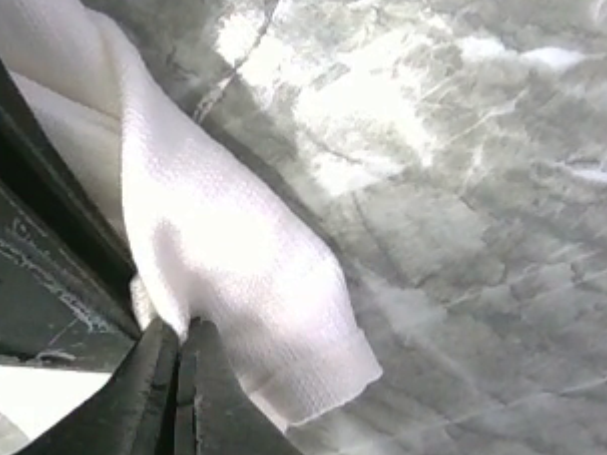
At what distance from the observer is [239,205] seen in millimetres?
137

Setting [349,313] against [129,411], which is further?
[349,313]

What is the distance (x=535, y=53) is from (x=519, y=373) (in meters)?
0.059

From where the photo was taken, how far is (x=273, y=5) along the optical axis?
139mm

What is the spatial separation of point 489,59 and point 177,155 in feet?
0.177

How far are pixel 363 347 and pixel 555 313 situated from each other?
0.116 feet

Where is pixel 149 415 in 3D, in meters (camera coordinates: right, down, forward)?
(-0.019, 0.023, 0.094)

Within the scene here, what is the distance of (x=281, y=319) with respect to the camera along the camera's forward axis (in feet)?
0.474

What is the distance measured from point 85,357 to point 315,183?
0.055 meters

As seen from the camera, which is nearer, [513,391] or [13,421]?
[513,391]

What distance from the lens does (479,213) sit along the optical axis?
5.64 inches

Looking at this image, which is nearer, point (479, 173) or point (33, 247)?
point (33, 247)

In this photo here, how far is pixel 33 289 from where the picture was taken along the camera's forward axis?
0.129 metres

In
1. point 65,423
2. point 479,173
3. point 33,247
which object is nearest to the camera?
point 65,423

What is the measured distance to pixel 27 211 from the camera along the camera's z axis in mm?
118

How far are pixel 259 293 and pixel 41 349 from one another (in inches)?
1.66

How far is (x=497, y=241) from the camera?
0.474ft

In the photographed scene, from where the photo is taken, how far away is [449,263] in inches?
5.84

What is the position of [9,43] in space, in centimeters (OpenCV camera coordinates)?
(-5.4, -3.4, 14.0)

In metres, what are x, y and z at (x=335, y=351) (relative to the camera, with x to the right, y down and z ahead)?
(0.006, 0.023, 0.149)

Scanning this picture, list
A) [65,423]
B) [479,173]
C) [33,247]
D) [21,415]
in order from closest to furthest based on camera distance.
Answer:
[65,423]
[33,247]
[479,173]
[21,415]

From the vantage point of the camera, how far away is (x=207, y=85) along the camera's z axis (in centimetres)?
14.7

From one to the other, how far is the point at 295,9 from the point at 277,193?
0.034 metres
